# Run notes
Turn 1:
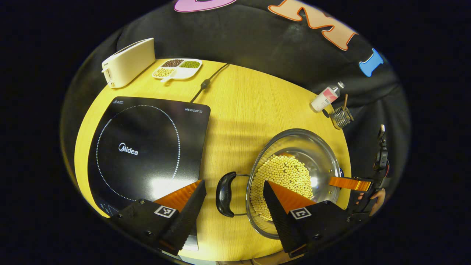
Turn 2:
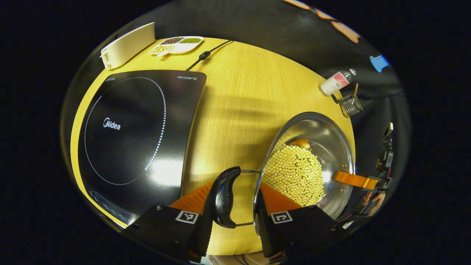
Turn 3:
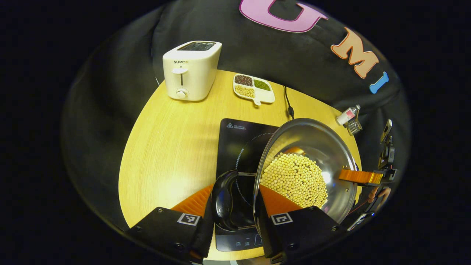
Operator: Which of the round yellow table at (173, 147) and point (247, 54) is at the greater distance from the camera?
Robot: point (247, 54)
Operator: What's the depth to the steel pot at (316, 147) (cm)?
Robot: 20.2 centimeters
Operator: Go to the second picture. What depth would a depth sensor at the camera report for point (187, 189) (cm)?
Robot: 16.0 centimeters
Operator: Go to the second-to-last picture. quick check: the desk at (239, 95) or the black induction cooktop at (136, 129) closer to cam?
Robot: the black induction cooktop
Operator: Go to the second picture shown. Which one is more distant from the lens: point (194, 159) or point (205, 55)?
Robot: point (205, 55)
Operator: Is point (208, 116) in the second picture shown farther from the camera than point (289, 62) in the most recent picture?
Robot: nope
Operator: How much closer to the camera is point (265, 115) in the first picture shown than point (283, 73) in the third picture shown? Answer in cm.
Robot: 10.2 centimeters
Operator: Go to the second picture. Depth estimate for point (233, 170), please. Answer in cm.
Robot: 11.0 centimeters
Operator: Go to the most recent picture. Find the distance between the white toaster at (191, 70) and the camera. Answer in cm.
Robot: 21.0 centimeters
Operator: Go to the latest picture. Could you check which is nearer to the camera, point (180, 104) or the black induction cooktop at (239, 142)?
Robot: the black induction cooktop at (239, 142)
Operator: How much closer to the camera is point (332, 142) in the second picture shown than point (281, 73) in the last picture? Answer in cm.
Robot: 23.7 centimeters
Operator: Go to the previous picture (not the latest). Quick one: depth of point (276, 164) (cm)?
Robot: 18.4 centimeters
